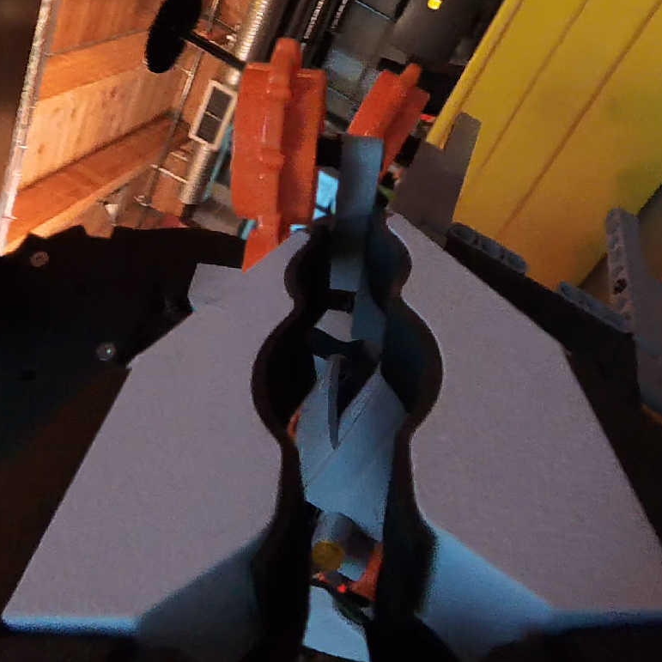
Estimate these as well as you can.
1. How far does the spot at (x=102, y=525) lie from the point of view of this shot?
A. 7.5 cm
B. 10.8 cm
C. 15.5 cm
A
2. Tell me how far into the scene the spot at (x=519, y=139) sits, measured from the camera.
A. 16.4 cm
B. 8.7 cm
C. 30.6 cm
C
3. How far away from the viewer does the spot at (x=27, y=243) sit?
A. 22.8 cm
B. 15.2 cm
A
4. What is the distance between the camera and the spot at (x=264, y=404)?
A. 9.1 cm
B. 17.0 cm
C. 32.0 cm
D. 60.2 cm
A
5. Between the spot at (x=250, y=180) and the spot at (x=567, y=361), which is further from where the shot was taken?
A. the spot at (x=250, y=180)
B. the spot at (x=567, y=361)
A
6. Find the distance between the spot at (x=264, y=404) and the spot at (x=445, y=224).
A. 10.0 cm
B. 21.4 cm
A
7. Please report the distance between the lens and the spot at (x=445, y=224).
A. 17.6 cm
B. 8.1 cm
A
